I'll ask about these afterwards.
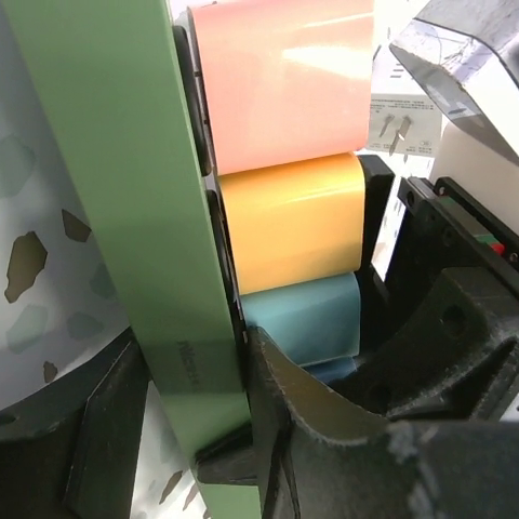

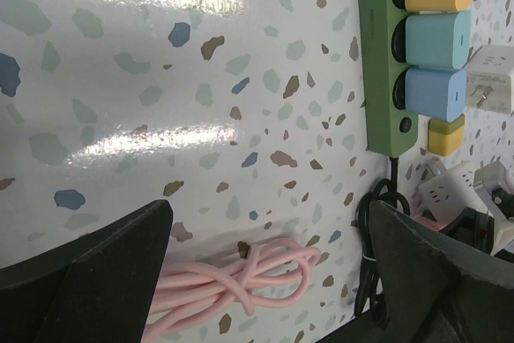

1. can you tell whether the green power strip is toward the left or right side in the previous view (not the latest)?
left
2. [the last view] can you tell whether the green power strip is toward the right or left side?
right
